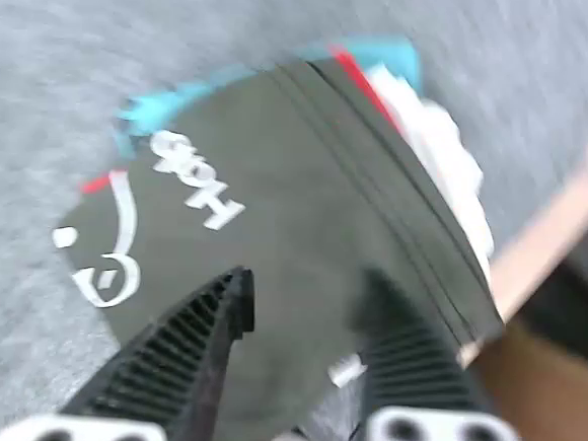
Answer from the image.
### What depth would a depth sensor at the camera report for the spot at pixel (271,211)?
225 millimeters

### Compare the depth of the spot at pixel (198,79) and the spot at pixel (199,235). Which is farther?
the spot at pixel (198,79)

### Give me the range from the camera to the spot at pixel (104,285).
234 millimeters

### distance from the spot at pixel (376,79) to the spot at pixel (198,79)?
105 millimeters

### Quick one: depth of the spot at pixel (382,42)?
275 millimeters

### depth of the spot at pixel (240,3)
275 millimeters

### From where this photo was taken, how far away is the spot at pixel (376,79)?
259 millimeters

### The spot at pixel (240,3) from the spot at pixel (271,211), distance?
136 millimeters

